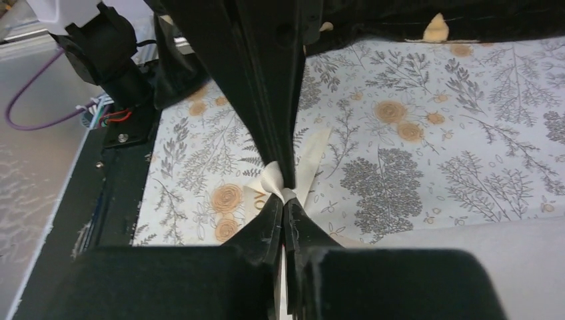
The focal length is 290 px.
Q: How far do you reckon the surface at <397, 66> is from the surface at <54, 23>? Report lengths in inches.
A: Straight line: 17.5 in.
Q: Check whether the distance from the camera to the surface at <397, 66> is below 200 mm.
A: No
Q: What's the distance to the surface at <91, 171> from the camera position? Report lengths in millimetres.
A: About 408 mm.
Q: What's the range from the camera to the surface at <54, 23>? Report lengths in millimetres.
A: Approximately 332 mm.
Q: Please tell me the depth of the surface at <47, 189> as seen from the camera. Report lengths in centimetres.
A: Approximately 40.5 cm.
